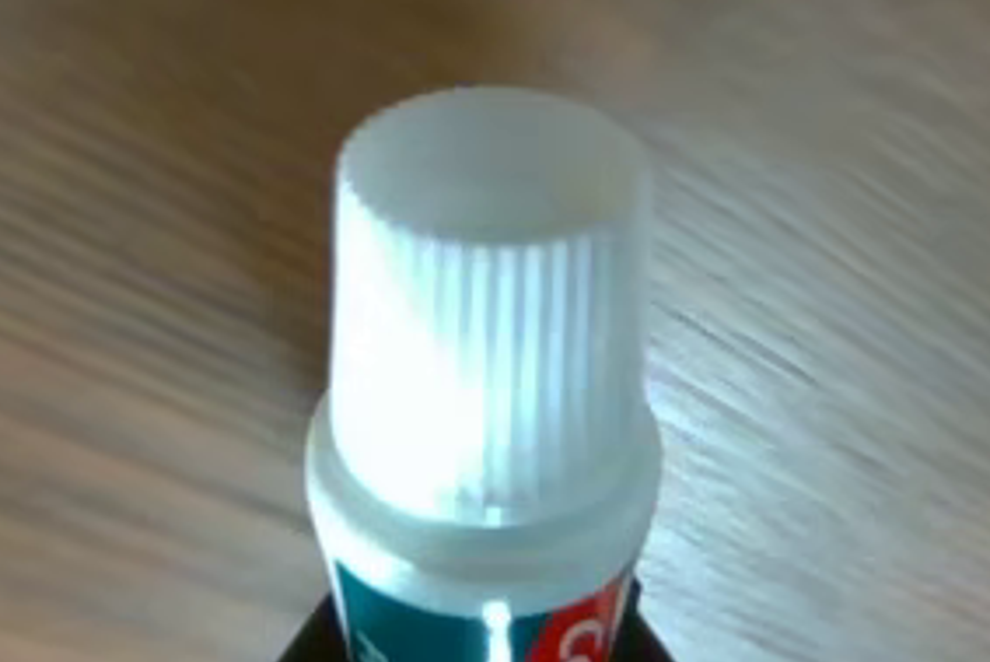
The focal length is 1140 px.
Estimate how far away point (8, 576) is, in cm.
11.1
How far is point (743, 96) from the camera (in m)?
0.087
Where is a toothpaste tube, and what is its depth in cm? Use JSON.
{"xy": [488, 443], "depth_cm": 5.8}
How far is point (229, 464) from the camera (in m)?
0.104
